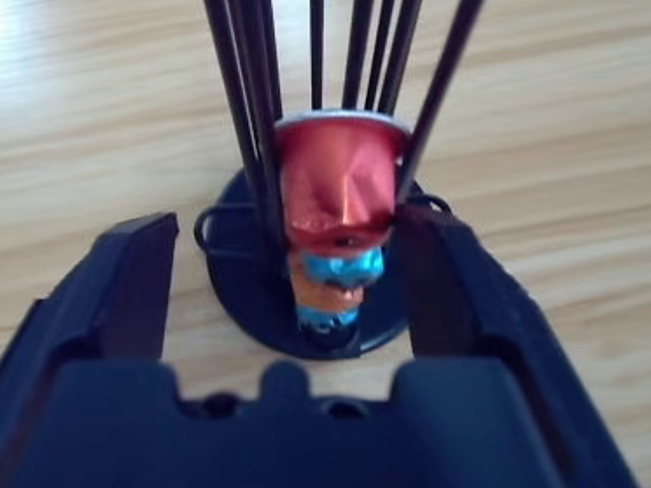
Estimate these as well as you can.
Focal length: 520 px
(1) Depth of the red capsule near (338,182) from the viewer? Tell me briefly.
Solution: Measured from the camera, the red capsule near (338,182) is 0.112 m away.
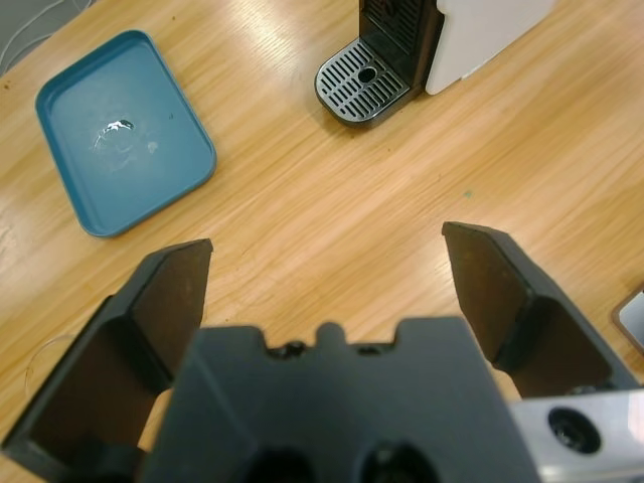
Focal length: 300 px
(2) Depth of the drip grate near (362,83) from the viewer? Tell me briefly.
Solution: Measured from the camera, the drip grate near (362,83) is 0.307 m away.
